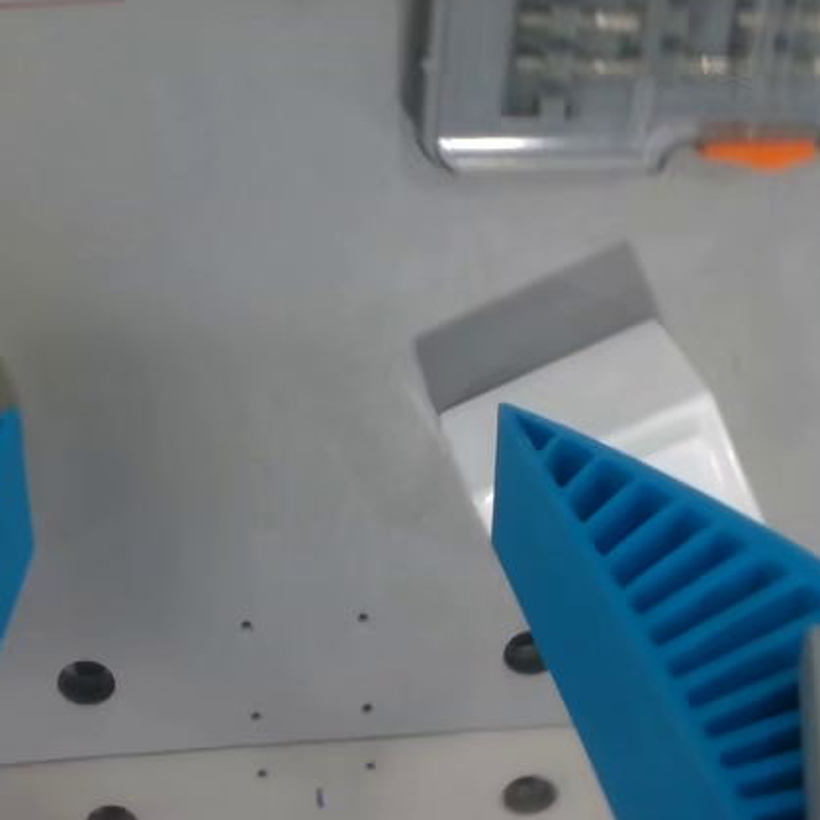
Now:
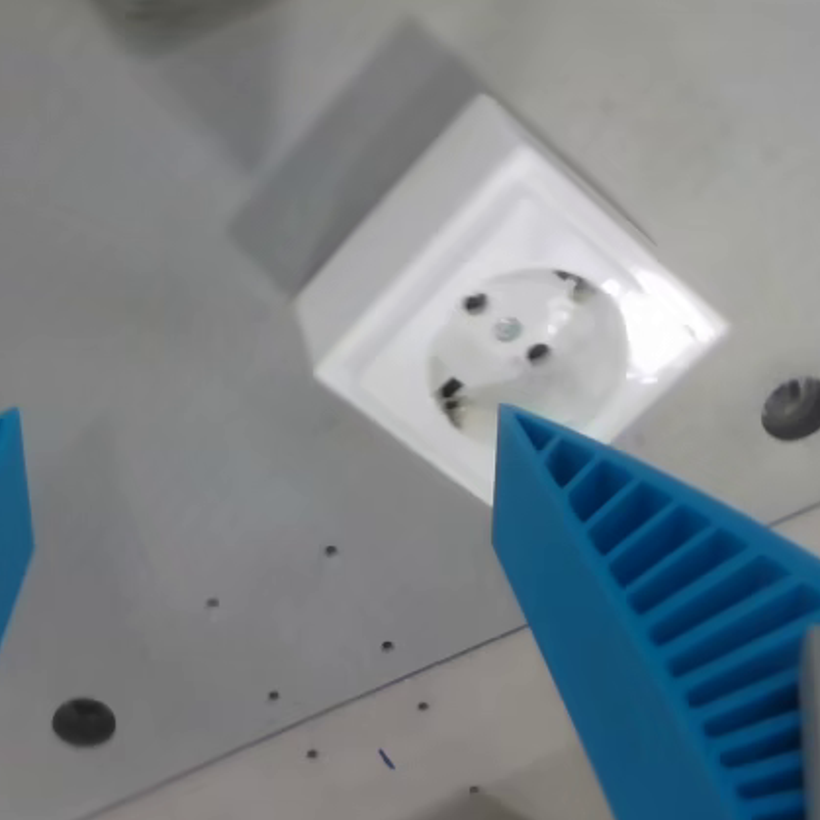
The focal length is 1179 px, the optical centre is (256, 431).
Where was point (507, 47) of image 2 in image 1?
[686, 294]
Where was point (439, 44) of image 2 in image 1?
[639, 271]
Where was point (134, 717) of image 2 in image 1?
[132, 692]
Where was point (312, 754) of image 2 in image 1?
[261, 773]
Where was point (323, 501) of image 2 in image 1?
[375, 577]
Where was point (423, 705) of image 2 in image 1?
[371, 765]
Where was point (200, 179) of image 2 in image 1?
[411, 295]
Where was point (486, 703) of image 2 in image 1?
[419, 779]
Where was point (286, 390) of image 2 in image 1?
[392, 480]
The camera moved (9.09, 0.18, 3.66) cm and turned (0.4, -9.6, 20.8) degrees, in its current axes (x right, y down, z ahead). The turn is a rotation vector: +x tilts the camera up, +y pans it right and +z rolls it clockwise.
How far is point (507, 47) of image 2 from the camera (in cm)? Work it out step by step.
Same point in image 1: (686, 294)
Lens distortion: small
Without the rotation = (686, 294) rotated by (-0.4, 9.6, -20.8) degrees = (837, 101)
Disparity in x = 837 − 507 = 330 px
Pixels from centre = 837 − 256 = 581 px
Depth = (focal length × move right − pixels from centre × move ahead) / disparity = (1179 × 9.09 − 581 × 3.66) / 330 = (10717.11 − 2126.46) / 330 = 8590.65 / 330 = 26.0 cm
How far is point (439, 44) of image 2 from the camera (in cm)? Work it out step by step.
Same point in image 1: (639, 271)
Lens distortion: small
Without the rotation = (639, 271) rotated by (-0.4, 9.6, -20.8) degrees = (778, 98)
Disparity in x = 778 − 439 = 339 px
Pixels from centre = 778 − 256 = 522 px
Depth = (focal length × move right − pixels from centre × move ahead) / disparity = (1179 × 9.09 − 522 × 3.66) / 339 = (10717.11 − 1910.52) / 339 = 8806.59 / 339 = 26.0 cm
